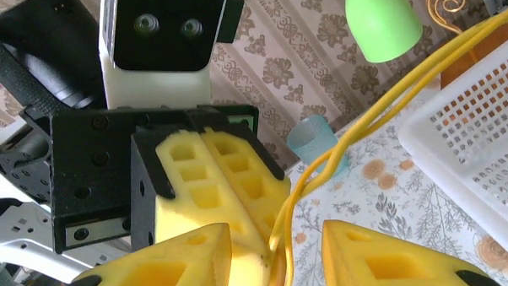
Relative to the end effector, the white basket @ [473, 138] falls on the right.
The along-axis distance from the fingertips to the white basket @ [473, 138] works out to 0.291 m.
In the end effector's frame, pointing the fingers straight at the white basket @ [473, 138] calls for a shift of 0.258 m right and 0.137 m down.
